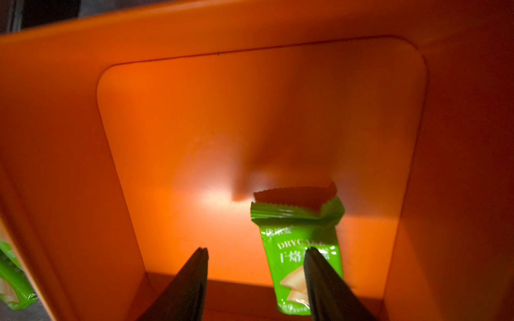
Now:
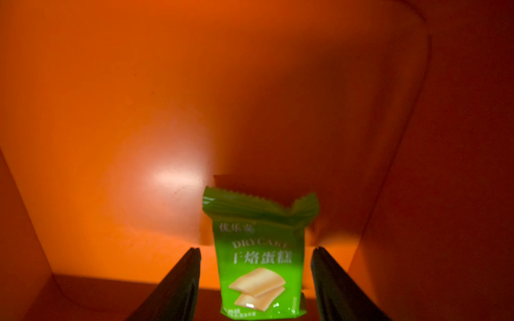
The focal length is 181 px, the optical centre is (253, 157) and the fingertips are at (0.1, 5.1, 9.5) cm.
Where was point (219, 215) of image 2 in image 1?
[264, 222]
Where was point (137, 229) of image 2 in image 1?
[203, 234]
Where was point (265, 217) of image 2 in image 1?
[300, 221]
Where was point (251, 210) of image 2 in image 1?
[288, 217]
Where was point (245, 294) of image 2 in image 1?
[294, 290]
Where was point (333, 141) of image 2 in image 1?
[352, 149]
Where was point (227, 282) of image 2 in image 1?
[278, 279]
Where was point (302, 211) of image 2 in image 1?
[329, 214]
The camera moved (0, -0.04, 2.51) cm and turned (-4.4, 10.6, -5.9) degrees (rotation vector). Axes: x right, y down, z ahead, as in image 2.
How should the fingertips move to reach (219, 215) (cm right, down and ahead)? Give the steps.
Same point in image 1: (264, 222)
Lens distortion: small, but non-square pixels can throw off triangulation
Estimated depth: about 8.3 cm
Right of the camera: about -1.6 cm
Down from the camera: about 2.5 cm
From the fingertips = (right, down, depth) - fingertips = (-1.6, 2.5, 8.3) - (0.1, 5.1, 9.5) = (-1.7, -2.6, -1.2) cm
Would the fingertips close on that exact spot? no
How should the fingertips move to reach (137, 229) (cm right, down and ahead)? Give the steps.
Same point in image 1: (203, 234)
Lens distortion: small
With the camera's turn undone = (203, 234) rotated by (4.4, -10.6, 5.9) degrees = (159, 216)
Shift in x = 159 - 137 = 22 px
Pixels from centre = 159 - 253 = -94 px
Depth = (focal length * move right - pixels from centre * move ahead) / shift = (181 * 0 - (-94) * 2.51) / 22 = (0 - (-235.94)) / 22 = 235.94 / 22 = 10.7 cm
Right of the camera: about -6.9 cm
Down from the camera: about 4.0 cm
From the fingertips = (right, down, depth) - fingertips = (-6.9, 4.0, 10.7) - (0.1, 5.1, 9.5) = (-7.0, -1.1, 1.2) cm
Would the fingertips close on that exact spot? no
